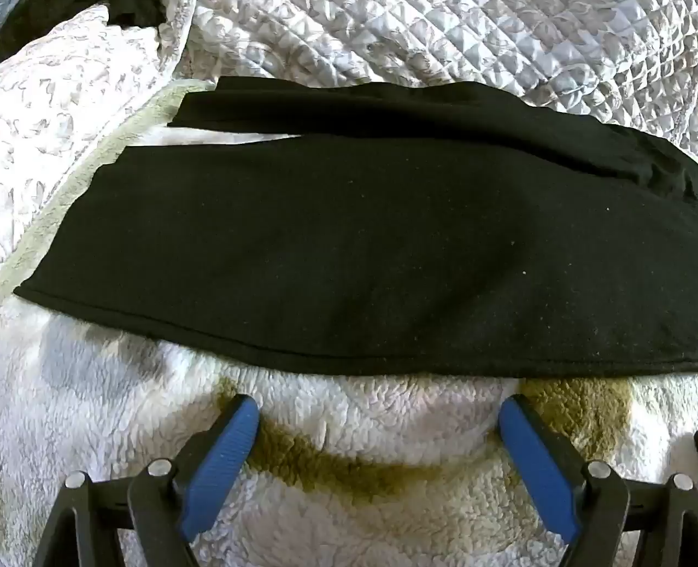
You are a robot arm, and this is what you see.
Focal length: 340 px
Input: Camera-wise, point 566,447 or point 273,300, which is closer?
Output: point 566,447
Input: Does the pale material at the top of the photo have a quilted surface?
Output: Yes, it is quilted.
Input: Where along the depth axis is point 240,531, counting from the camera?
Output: 7.7 cm
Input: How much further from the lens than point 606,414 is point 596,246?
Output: 5.5 cm
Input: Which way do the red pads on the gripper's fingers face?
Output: The pads are blue, not red.
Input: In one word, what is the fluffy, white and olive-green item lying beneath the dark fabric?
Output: Blanket
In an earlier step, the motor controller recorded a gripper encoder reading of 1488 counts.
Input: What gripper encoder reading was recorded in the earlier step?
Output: The recorded gripper encoder reading was 1488 counts.
